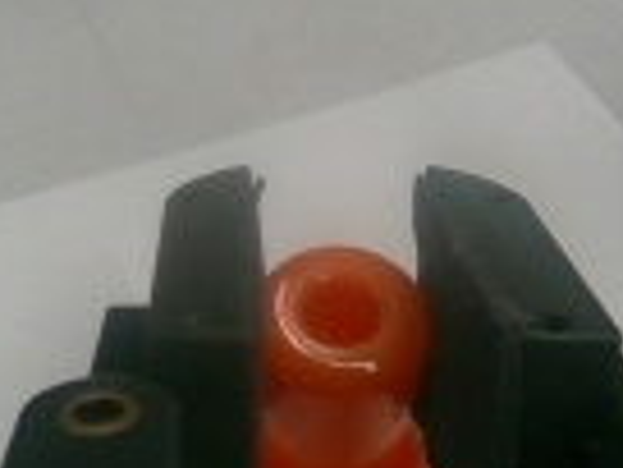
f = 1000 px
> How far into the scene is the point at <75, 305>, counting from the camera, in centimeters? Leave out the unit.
13.6
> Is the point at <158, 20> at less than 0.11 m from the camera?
no
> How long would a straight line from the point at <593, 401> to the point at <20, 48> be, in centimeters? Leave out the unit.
12.7
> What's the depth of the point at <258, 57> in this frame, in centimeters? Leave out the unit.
16.9
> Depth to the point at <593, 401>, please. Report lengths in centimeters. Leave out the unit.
7.3
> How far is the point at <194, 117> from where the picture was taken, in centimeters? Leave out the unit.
16.0
